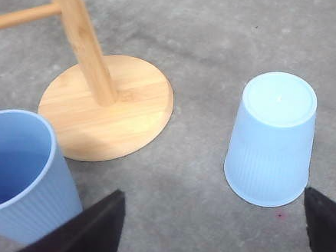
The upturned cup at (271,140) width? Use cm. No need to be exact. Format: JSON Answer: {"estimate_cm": 7}
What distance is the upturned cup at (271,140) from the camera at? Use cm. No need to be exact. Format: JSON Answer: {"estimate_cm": 26}
